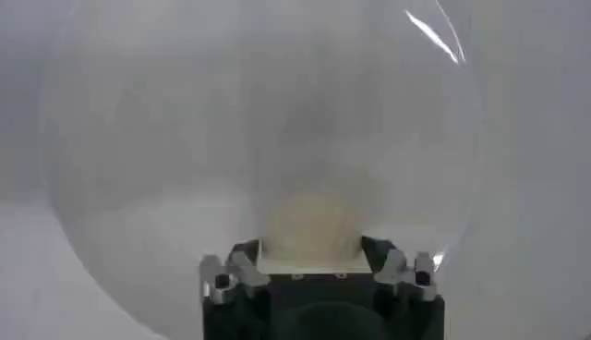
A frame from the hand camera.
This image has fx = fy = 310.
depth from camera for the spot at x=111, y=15 19.1 cm from the camera.
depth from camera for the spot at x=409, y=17 23.1 cm from the camera.
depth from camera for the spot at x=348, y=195 25.0 cm from the camera.
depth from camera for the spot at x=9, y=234 20.4 cm from the camera.
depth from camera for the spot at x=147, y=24 19.9 cm from the camera.
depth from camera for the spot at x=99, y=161 20.3 cm from the camera.
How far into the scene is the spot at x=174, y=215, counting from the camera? 22.3 cm, roughly.
